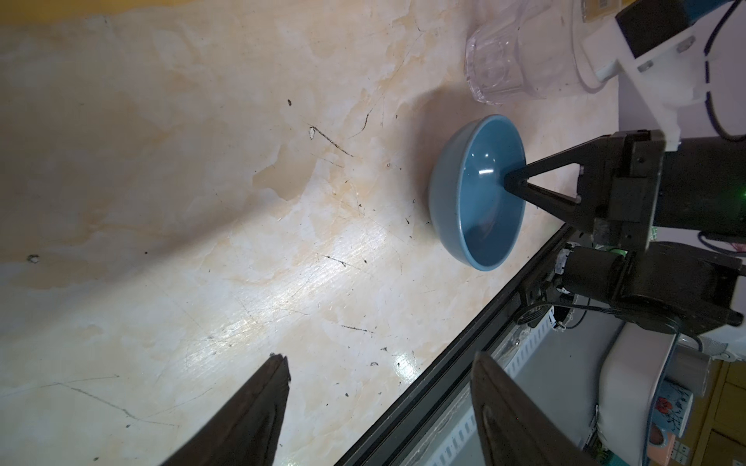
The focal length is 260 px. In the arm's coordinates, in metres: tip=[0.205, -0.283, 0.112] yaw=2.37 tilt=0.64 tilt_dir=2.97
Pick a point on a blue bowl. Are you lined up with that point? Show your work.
Blue bowl: pixel (475, 211)
Spot straight below the gripper: (295, 284)
Offset right in the picture ≈ 0.172 m
Offset up in the picture ≈ 0.041 m
Picture right, in the arm's axes = (cos(yaw), sin(yaw)) = (cos(2.37), sin(2.37)) = (-0.717, 0.697)
Picture up, in the arm's axes = (-sin(yaw), cos(yaw)) = (-0.697, -0.717)
Move = offset right × picture right + offset up × picture up = 0.172 × (-0.717, 0.697) + 0.041 × (-0.697, -0.717) = (-0.152, 0.090) m
Goal = tip + move = (0.205, -0.283) + (-0.152, 0.090) = (0.053, -0.193) m
Length of the move = √((-0.152)² + 0.090²) = 0.177 m
Lined up (within 0.02 m)? 0.177 ≥ 0.02, so no
